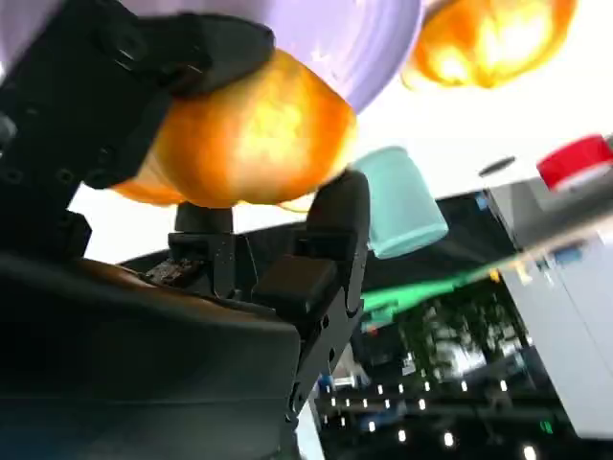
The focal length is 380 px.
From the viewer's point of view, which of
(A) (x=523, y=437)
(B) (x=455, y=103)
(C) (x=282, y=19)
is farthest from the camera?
(A) (x=523, y=437)

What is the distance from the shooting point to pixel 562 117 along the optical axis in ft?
1.444

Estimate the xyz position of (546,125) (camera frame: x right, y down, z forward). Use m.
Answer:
(0.288, -0.131, 0.447)

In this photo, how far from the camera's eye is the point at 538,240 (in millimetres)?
1759

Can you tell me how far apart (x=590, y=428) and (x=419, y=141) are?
263.0 cm

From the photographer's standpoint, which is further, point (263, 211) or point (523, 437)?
point (523, 437)

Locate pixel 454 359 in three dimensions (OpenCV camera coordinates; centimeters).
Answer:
(144.5, 123.9, 366.2)

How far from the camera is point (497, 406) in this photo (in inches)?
147.37

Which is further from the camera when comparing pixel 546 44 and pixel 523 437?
pixel 523 437

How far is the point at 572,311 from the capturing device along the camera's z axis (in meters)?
2.032

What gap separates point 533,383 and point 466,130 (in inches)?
159.31

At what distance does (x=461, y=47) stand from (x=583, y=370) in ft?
8.252

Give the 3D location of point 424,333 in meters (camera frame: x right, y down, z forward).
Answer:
(1.178, 1.005, 3.747)

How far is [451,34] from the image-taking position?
21.7 centimetres

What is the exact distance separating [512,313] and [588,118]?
138.49 inches

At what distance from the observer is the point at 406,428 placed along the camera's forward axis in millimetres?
4027

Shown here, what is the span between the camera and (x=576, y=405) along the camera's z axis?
7.133ft

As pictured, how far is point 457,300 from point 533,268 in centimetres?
158.7

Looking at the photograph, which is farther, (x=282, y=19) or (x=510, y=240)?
(x=510, y=240)

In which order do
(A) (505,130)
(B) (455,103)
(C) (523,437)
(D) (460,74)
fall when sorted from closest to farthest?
(D) (460,74)
(B) (455,103)
(A) (505,130)
(C) (523,437)

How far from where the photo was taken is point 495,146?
1.524ft

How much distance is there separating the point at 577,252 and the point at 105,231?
2076 millimetres

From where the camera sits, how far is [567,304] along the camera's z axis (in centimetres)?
204.0
